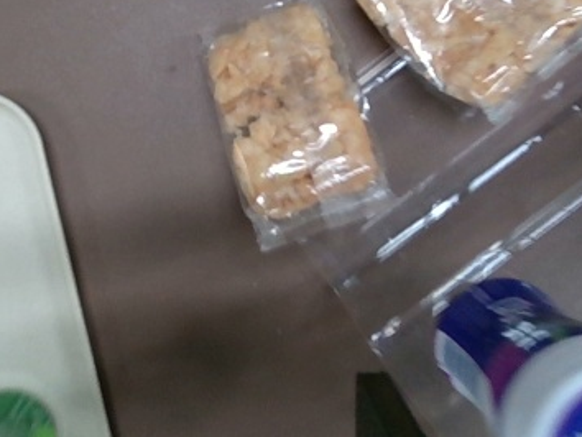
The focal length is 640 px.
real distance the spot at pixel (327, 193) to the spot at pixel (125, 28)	14 cm
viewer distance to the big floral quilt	big floral quilt not found
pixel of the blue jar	(577, 400)
